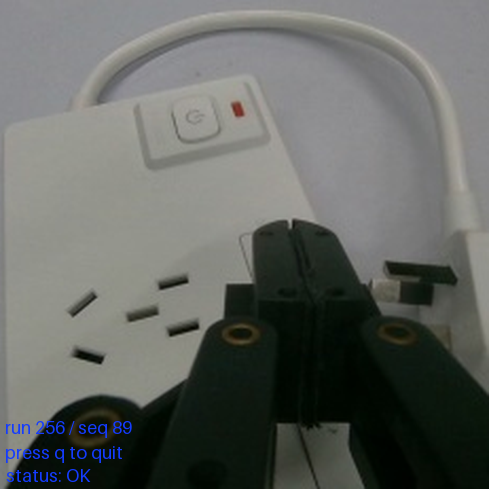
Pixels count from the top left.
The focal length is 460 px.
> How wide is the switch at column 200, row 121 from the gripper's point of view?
About 1.3 cm.
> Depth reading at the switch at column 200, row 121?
About 14.3 cm.
